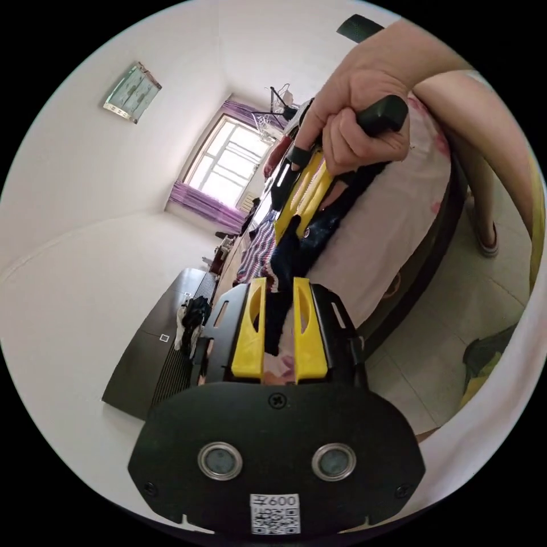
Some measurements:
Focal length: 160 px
- How far is the spot at (221, 256) from where the picture was taken? Roughly is fine.
- Approx. 3.50 m.
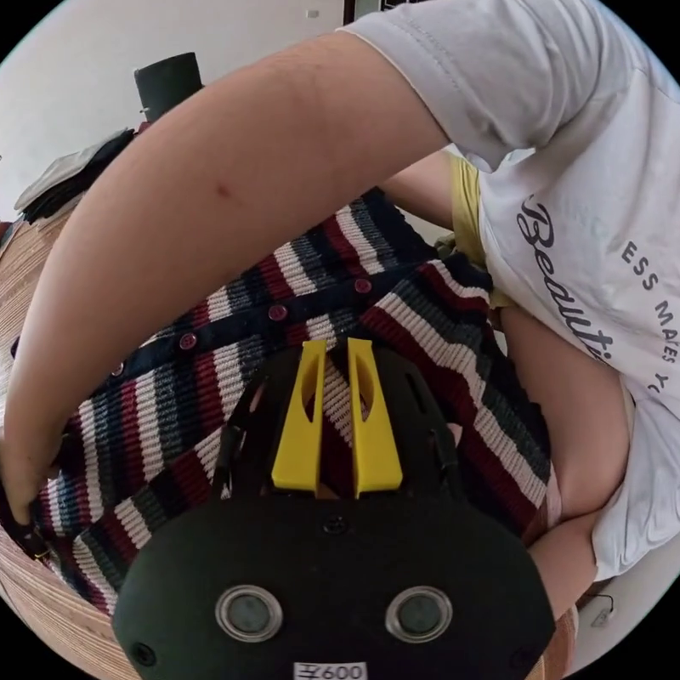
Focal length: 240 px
- How far is the spot at (308, 333) from where the picture was taken? Roughly is fine.
- Approx. 0.30 m.
